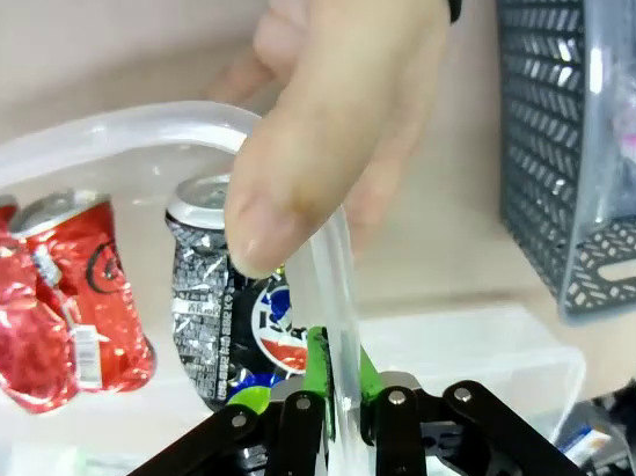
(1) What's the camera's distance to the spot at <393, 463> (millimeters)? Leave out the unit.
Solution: 82
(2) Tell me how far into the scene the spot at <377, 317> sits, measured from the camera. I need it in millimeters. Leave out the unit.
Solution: 386
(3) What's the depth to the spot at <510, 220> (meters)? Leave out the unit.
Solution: 0.324
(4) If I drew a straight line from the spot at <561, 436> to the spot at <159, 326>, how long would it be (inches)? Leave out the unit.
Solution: 67.6
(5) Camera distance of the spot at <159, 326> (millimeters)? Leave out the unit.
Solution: 378
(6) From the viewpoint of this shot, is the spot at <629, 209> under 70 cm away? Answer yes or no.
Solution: Yes
